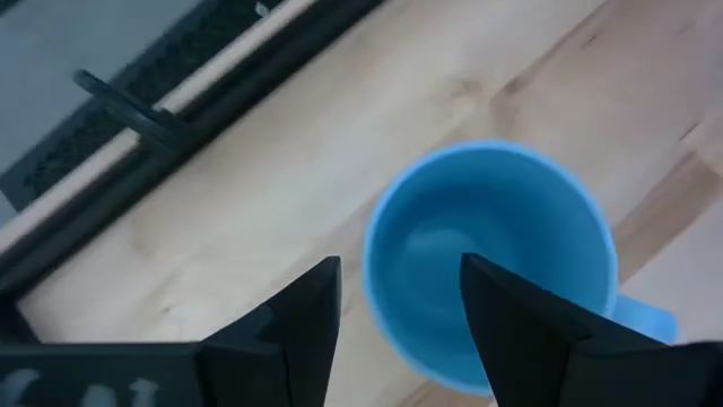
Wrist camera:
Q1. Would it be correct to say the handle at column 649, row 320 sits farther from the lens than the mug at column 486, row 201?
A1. No.

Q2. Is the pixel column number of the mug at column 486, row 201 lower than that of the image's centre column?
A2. No.

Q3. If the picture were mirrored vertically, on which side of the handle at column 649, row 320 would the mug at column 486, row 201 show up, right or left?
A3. Left.

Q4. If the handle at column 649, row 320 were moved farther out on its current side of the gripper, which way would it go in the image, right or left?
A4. Right.

